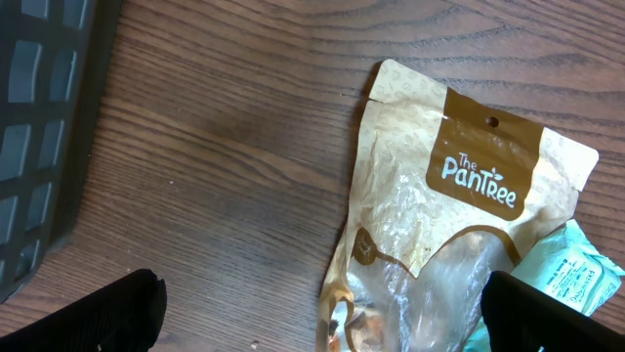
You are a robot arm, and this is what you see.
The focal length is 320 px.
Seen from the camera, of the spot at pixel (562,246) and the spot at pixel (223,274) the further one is the spot at pixel (223,274).
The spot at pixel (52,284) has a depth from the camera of 24.5 centimeters.
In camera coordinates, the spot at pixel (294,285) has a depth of 23.5 centimeters.
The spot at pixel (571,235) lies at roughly 17.4 centimeters from the camera.
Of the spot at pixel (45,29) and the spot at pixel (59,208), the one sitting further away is the spot at pixel (59,208).
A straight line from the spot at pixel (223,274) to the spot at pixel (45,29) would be 17.6 centimeters long.
